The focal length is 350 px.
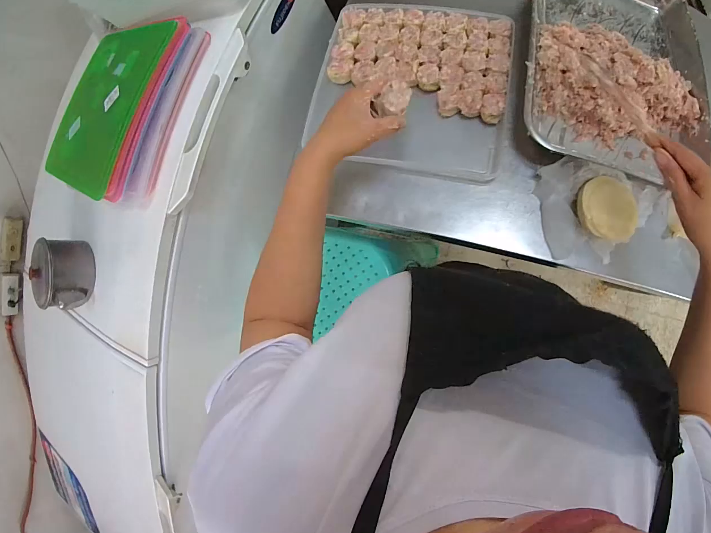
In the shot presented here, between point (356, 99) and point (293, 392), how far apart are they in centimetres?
30.9

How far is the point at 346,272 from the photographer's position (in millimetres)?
789

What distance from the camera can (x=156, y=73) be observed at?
0.402 m

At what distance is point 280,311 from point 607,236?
17.43 inches

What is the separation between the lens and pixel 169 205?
473 mm

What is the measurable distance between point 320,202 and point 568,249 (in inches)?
13.99

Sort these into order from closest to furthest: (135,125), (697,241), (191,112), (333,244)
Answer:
(697,241) < (135,125) < (191,112) < (333,244)

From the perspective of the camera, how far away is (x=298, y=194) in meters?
0.365

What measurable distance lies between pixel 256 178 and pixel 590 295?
1.260 meters

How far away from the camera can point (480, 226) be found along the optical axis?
0.487 meters

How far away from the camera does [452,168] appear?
19.39 inches

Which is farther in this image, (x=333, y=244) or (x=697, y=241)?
(x=333, y=244)

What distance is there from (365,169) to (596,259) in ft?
1.246

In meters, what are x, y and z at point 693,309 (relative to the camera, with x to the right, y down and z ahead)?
(0.350, 0.042, 0.232)

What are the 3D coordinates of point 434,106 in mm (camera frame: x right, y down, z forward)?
(115, -249, 490)

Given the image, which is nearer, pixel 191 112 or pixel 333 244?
pixel 191 112

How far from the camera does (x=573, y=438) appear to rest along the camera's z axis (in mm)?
158

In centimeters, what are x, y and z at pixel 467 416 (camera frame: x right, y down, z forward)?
(6.2, 8.6, 17.7)

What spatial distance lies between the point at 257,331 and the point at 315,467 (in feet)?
0.701

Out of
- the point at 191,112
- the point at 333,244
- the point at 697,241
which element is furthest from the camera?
the point at 333,244

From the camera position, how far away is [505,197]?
475 millimetres

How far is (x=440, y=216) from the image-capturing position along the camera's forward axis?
50.1 centimetres
